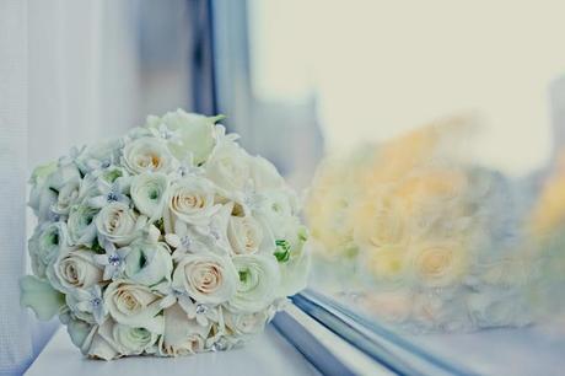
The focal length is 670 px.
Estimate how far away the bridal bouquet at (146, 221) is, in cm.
71.5
